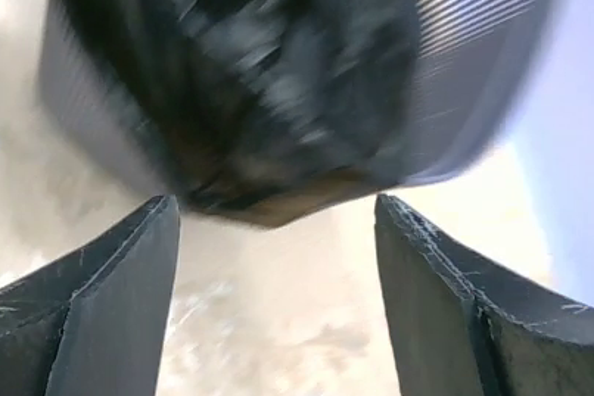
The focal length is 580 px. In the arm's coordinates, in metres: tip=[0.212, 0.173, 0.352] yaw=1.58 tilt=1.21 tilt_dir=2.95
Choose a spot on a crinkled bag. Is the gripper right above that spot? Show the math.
Crinkled bag: pixel (285, 37)
Where the gripper would land: (70, 274)
Error right in the image ≈ 0.039 m
Error up in the image ≈ 0.086 m
Image right, in the arm's axes = (cos(yaw), sin(yaw)) = (cos(1.58), sin(1.58)) = (-0.009, 1.000)
Image up, in the arm's axes = (-sin(yaw), cos(yaw)) = (-1.000, -0.009)
Move = error right × image right + error up × image up = 0.039 × (-0.009, 1.000) + 0.086 × (-1.000, -0.009) = (-0.086, 0.038) m
Target = tip + move = (0.212, 0.173) + (-0.086, 0.038) = (0.126, 0.211) m
Length of the move = √((-0.086)² + 0.038²) = 0.094 m
Lined up (within 0.02 m)? 0.094 ≥ 0.02, so no
